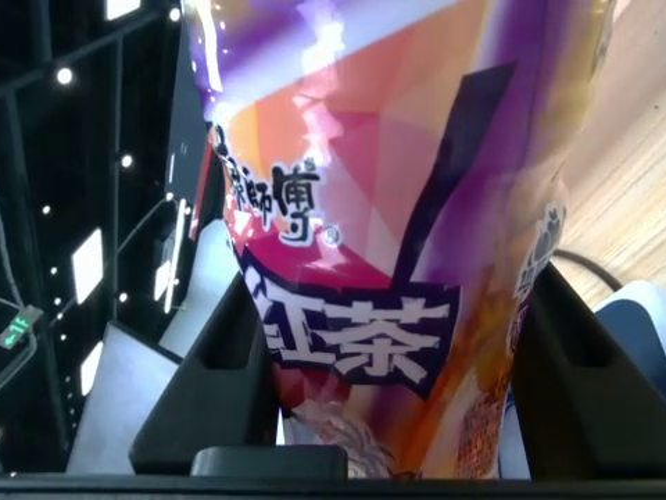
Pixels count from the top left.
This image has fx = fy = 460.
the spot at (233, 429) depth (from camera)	6.9 centimetres
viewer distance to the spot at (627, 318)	14.1 centimetres
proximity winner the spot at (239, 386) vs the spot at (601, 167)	the spot at (239, 386)
